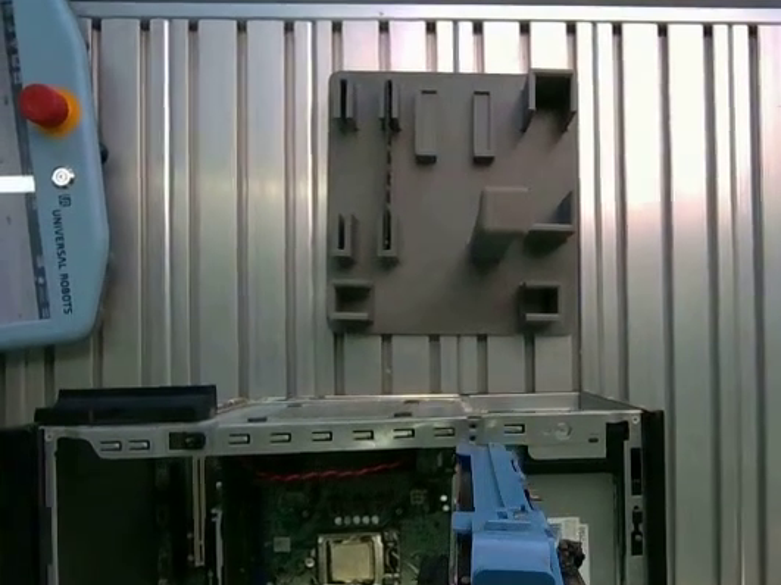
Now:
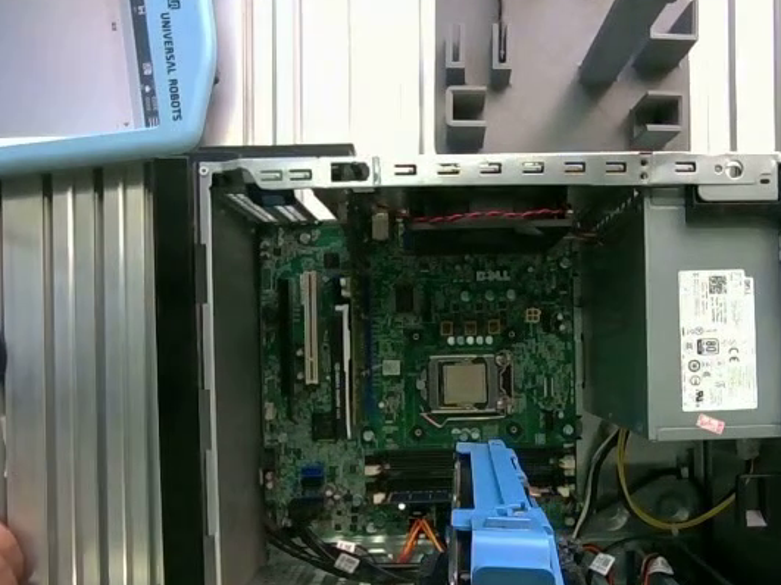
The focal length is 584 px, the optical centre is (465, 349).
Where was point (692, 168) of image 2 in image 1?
[520, 429]
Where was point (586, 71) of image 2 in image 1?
[473, 250]
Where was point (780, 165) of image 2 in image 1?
[608, 424]
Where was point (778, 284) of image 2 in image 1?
[613, 531]
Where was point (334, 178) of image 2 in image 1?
[172, 447]
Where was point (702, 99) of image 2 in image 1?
[591, 271]
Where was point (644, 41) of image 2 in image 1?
[525, 230]
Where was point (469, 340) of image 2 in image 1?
[356, 519]
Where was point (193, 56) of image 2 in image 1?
[82, 254]
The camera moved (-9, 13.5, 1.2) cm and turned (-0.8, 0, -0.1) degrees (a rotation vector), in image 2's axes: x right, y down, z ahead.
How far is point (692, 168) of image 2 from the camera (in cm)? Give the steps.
Match in image 1: (520, 429)
Lens distortion: small
Corrected for the turn = (520, 429) rotated by (0.8, 0, 0.1) degrees = (520, 421)
Parallax in y = 421 - 168 = 253 px
Pixels from centre = 421 - 349 = 72 px
Depth = (focal length × move down - pixels from centre × move ahead) / parallax = (584 × 13.5 - 72 × 1.2) / 253 = (7884 - 86.4) / 253 = 7797.6 / 253 = 30.8 cm
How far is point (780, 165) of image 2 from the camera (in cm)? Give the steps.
Match in image 1: (608, 424)
Lens distortion: small
Corrected for the turn = (608, 424) rotated by (0.8, 0, 0.1) degrees = (608, 416)
Parallax in y = 416 - 165 = 251 px
Pixels from centre = 416 - 349 = 67 px
Depth = (focal length × move down - pixels from centre × move ahead) / parallax = (584 × 13.5 - 67 × 1.2) / 251 = (7884 - 80.4) / 251 = 7803.6 / 251 = 31.1 cm
